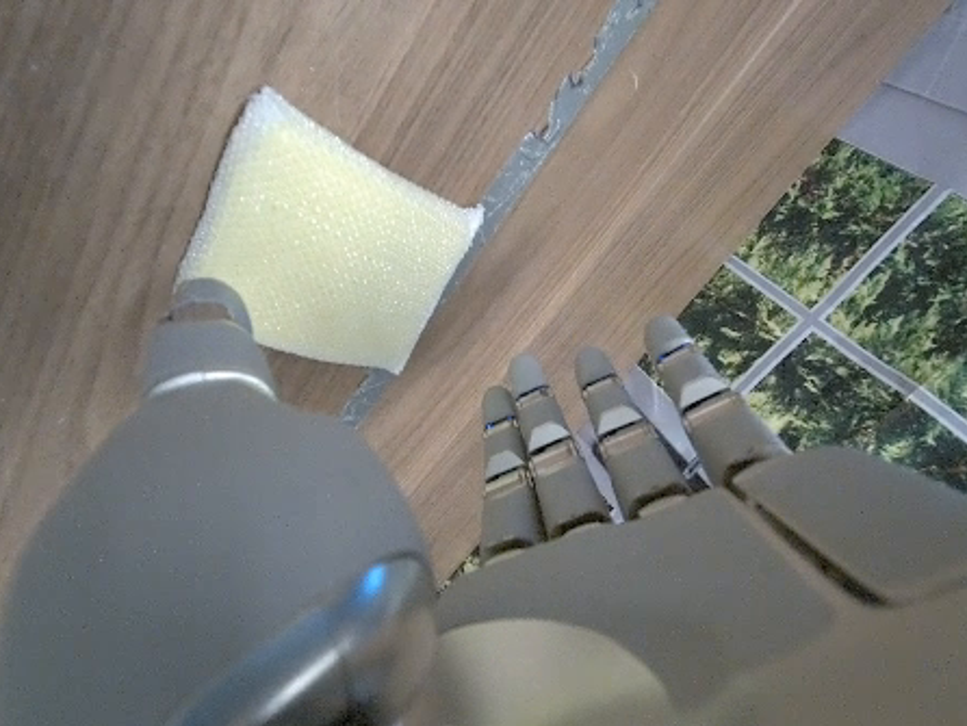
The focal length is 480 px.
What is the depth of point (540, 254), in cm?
26.8
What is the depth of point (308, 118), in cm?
15.6
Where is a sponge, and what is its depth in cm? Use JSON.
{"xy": [328, 256], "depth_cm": 17.2}
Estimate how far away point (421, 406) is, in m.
0.29
